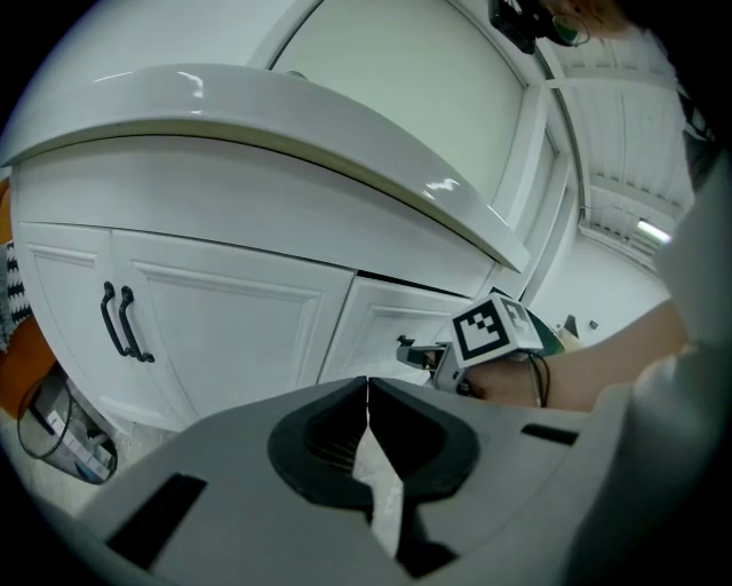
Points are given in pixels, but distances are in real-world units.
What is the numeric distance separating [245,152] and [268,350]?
0.23m

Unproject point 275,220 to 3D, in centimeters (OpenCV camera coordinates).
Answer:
(-8.5, -6.8, 14.4)

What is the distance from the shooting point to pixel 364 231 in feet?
0.60

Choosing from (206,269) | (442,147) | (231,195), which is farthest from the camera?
(442,147)

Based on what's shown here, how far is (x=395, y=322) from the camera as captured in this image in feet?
0.91

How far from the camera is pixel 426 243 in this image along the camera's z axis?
0.730 feet

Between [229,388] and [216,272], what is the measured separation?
0.21 meters

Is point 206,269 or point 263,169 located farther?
point 206,269

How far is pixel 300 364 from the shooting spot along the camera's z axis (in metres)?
0.25

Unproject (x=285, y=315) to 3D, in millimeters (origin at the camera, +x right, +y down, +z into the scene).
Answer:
(-99, 28, 199)

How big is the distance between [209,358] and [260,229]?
0.643 feet

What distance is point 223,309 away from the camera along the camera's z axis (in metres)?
0.16

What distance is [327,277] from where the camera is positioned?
19.5 cm

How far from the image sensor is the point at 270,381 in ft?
0.80

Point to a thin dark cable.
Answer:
[542,379]

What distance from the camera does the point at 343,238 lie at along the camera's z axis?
18.0cm

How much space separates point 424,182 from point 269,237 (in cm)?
15.8

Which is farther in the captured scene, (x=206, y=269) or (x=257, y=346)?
(x=257, y=346)
